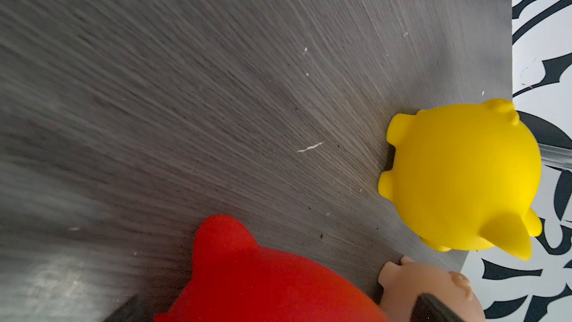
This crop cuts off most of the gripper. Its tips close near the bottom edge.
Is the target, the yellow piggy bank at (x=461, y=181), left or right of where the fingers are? Right, judging by the image.
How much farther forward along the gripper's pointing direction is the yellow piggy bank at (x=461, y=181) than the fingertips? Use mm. 102 mm.
